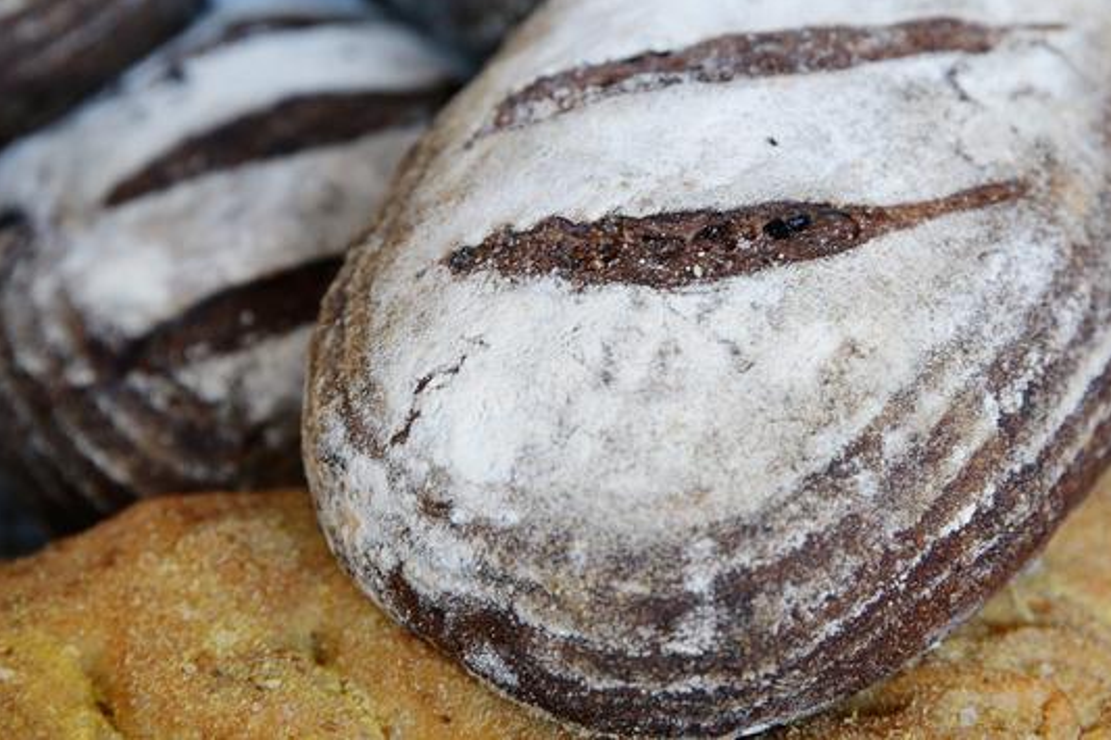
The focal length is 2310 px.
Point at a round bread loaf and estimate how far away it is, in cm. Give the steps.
Pixel: (178, 257)
Edge pixels: (3, 470), (365, 19)
Apparent size = √((365 − 3)² + (470 − 19)²) = 578 px
Physical size ≈ 18.8 cm
Distance from the camera = focal length × physical size / apparent size = 2310 × 18.8 / 578 = 75.1 cm
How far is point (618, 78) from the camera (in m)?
0.644
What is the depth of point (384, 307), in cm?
62.0
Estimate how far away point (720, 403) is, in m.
0.580
